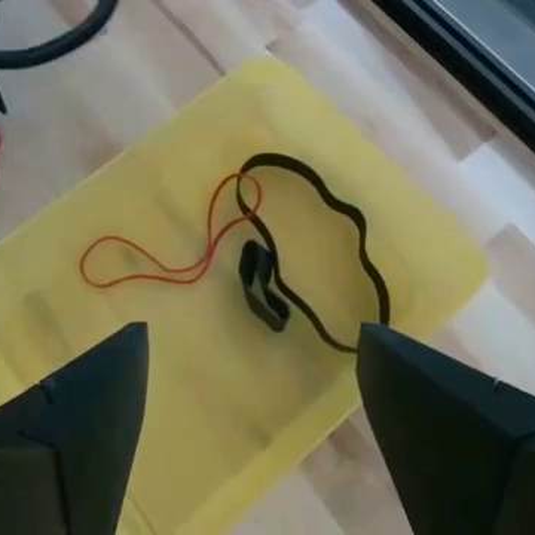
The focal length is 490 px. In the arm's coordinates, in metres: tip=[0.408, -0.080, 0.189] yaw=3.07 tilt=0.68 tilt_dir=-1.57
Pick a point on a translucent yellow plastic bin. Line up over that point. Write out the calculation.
Translucent yellow plastic bin: pixel (253, 388)
Going straight down, the gripper lands at: (253, 398)
Error right in the image ≈ 0.001 m
Error up in the image ≈ 0.006 m
Image right, in the arm's axes = (cos(yaw), sin(yaw)) = (cos(3.07), sin(3.07)) = (-0.997, 0.072)
Image up, in the arm's axes = (-sin(yaw), cos(yaw)) = (-0.072, -0.997)
Move = error right × image right + error up × image up = 0.001 × (-0.997, 0.072) + 0.006 × (-0.072, -0.997) = (-0.001, -0.006) m
New position = tip + move = (0.408, -0.080) + (-0.001, -0.006) = (0.407, -0.086) m
Length of the move = √((-0.001)² + (-0.006)²) = 0.006 m
Lined up before moving (within 0.02 m)? 0.006 < 0.02, so yes
